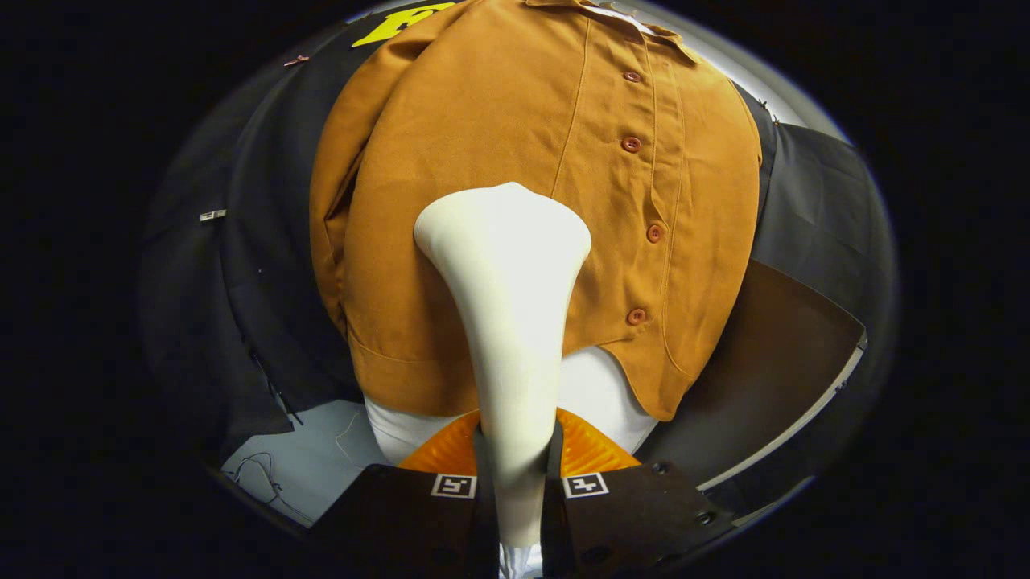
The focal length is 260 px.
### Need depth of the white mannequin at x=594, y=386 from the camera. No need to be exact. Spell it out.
nine inches

